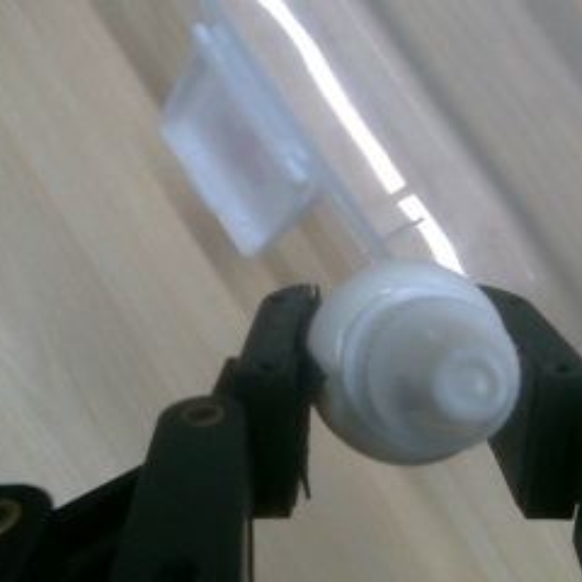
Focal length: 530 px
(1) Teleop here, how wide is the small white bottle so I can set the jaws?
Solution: 2.7 cm
